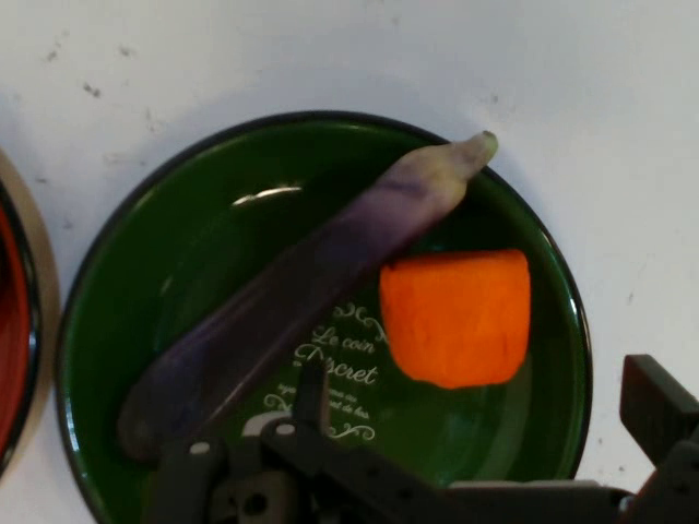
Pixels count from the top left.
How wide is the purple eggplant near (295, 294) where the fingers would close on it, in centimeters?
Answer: 2.9 cm
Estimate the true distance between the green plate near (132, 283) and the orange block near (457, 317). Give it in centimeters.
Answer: 14.0 cm
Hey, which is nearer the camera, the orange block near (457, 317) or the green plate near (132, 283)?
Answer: The orange block
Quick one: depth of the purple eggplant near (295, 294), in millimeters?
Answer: 266 mm
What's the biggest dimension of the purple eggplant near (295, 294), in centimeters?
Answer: 19.2 cm
